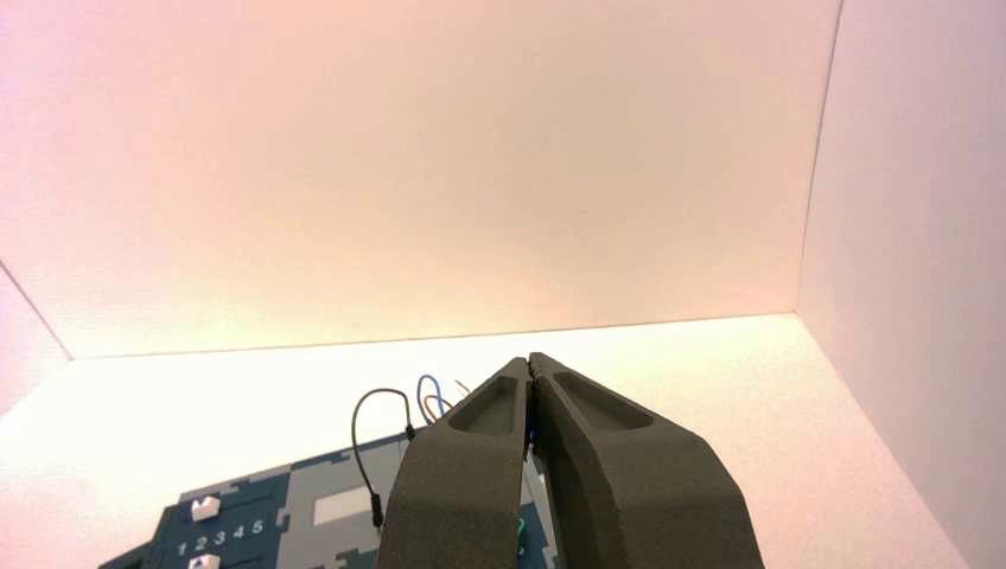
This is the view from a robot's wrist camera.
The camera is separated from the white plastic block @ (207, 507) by 16.2 inches.
